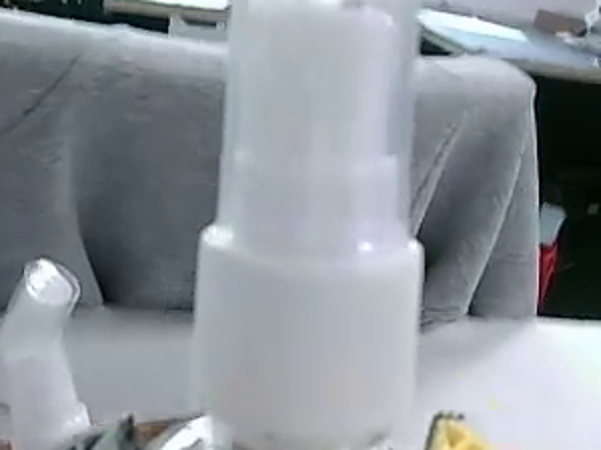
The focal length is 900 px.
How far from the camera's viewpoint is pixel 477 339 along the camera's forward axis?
2.050 ft

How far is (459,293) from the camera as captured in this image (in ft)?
2.064

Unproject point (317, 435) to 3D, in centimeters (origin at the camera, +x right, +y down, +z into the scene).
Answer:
(0.2, 2.3, 9.9)

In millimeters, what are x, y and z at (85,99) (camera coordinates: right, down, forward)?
(-103, -61, 429)

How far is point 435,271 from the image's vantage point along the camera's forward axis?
0.614 m

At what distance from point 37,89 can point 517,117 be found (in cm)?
28.4

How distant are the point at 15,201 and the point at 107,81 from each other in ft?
0.304

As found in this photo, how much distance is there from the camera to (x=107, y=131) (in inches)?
17.69

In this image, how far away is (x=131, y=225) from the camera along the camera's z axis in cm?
51.6

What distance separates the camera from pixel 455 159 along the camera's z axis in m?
0.553

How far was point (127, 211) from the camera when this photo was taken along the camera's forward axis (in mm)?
504

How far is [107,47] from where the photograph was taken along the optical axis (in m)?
0.415

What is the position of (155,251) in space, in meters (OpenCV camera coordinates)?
(-0.088, 0.016, 0.540)

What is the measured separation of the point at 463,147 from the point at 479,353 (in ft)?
0.481

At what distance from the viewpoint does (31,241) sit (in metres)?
0.497
